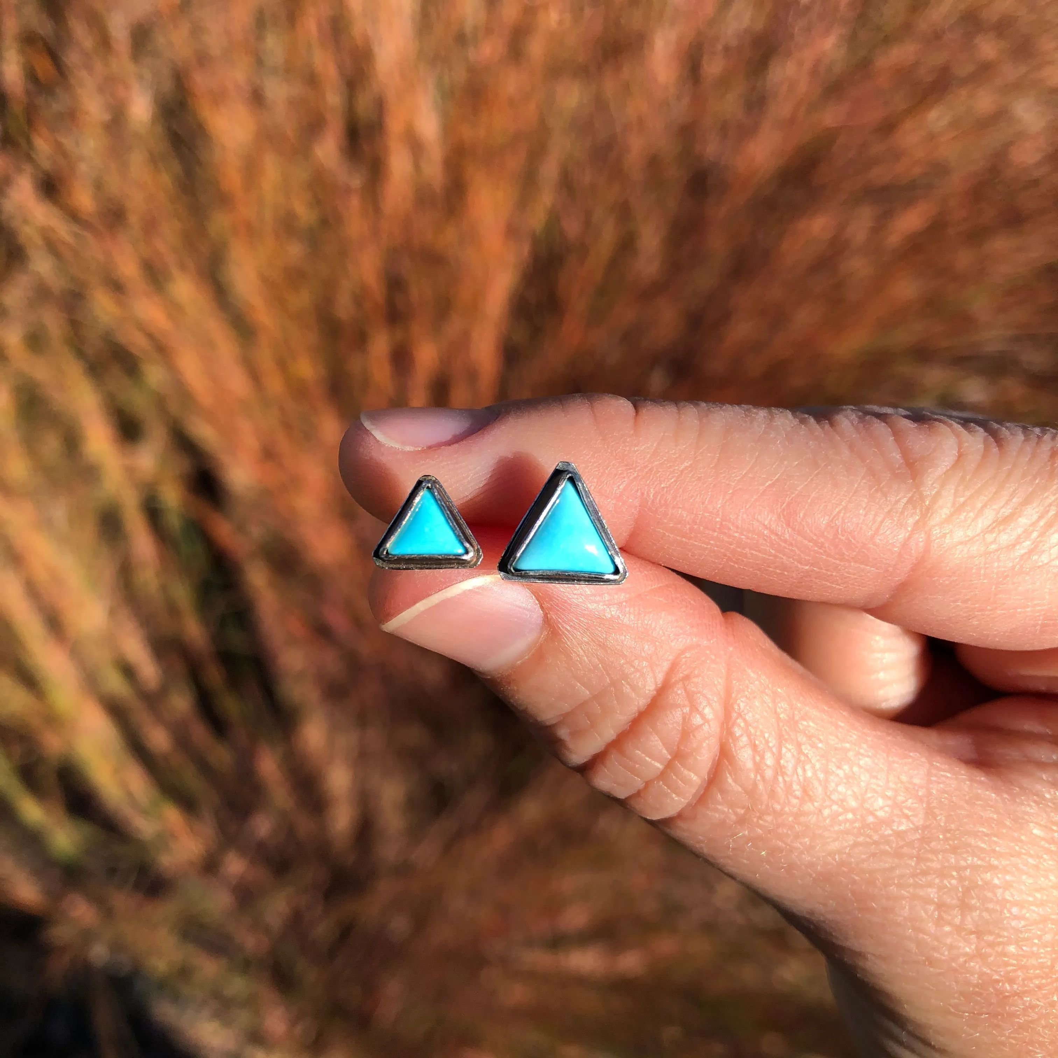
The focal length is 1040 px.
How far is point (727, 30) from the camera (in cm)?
12.6
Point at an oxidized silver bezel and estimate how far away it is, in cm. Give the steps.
Position in the image: (540, 515)
Edges: (560, 462), (560, 583)
Size in the image = 583 - 462 = 121 px
True size ≈ 1.0 cm
Depth = focal length · true size / size in the image = 1040 · 1.0 / 121 = 8.6 cm
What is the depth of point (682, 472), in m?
0.097
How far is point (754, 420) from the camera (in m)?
0.097
